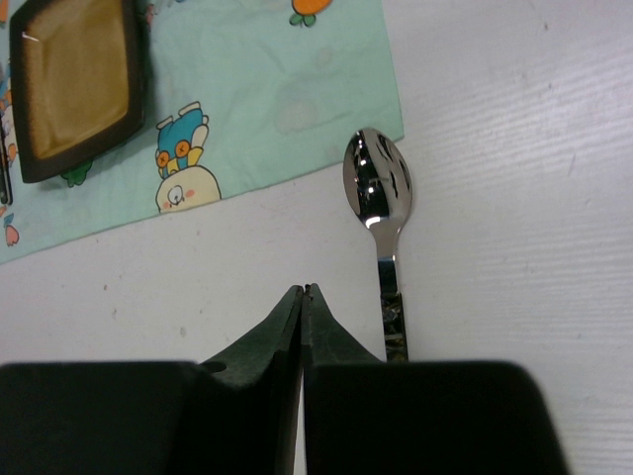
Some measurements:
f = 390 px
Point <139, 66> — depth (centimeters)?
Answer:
32.8 centimeters
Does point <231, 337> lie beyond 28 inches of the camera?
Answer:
No
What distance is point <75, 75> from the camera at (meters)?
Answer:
0.393 meters
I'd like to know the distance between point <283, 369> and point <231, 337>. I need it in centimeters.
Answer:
24.1 centimeters
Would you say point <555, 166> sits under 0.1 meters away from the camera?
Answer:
No
